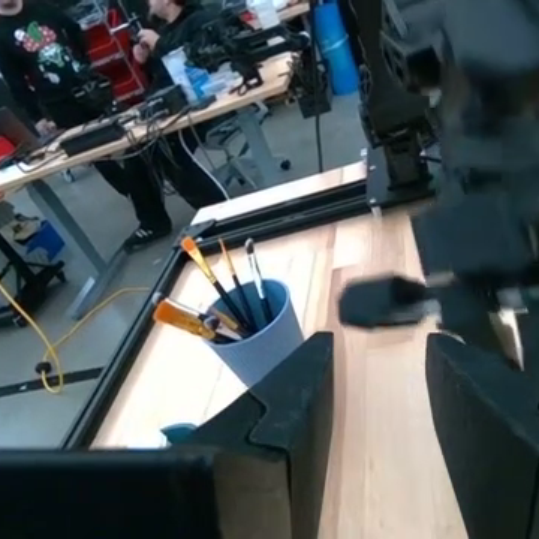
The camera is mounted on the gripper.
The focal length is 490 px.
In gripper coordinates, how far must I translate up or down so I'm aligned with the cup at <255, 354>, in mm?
134 millimetres down
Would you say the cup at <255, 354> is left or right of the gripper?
left
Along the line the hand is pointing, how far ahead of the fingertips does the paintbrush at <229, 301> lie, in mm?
approximately 291 millimetres
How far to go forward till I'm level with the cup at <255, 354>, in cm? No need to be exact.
approximately 24 centimetres
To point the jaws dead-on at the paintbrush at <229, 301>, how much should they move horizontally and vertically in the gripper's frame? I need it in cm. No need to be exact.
11 centimetres to the left; 11 centimetres down
